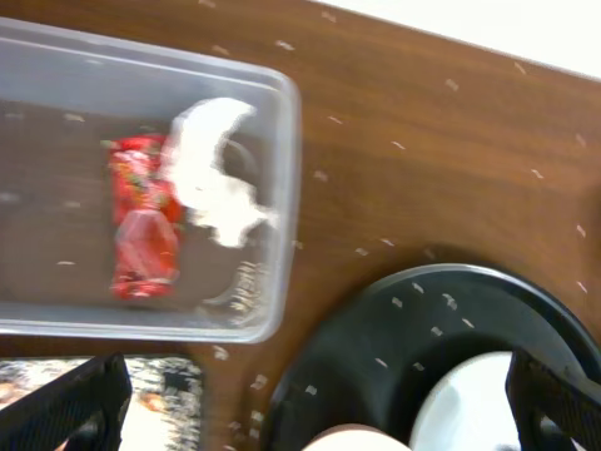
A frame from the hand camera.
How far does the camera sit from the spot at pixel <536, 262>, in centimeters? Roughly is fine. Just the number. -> 41
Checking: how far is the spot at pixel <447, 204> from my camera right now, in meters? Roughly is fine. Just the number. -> 0.40
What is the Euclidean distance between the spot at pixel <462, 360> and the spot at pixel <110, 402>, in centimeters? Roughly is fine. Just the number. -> 35
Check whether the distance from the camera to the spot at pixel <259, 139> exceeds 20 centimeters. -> yep
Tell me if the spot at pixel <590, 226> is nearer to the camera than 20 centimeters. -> nope
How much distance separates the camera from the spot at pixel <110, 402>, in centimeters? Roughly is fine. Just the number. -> 9
